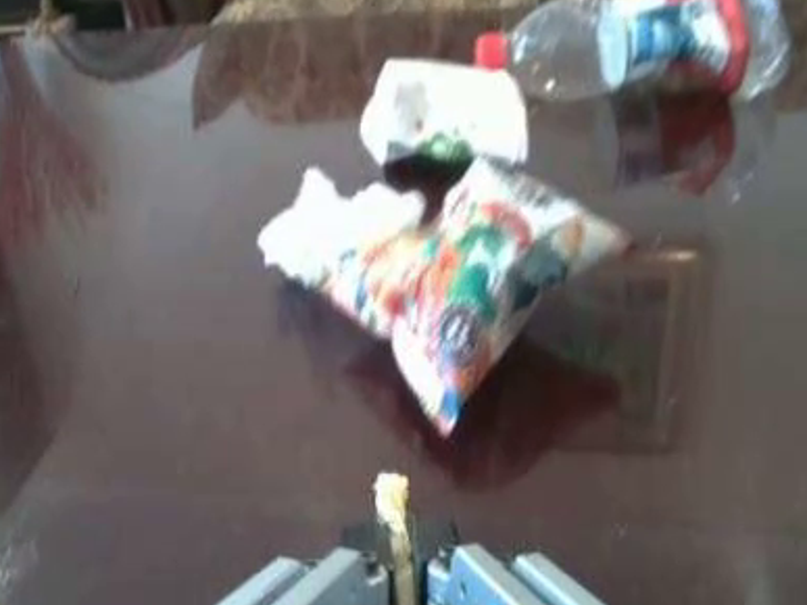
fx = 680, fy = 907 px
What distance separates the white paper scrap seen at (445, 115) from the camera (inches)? 17.6 in, roughly.
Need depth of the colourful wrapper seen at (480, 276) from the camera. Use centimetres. Its depth is about 27.9 cm.
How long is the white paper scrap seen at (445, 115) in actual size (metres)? around 0.107 m
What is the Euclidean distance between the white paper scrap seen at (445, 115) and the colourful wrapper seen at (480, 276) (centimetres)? My estimate is 18.9 cm.
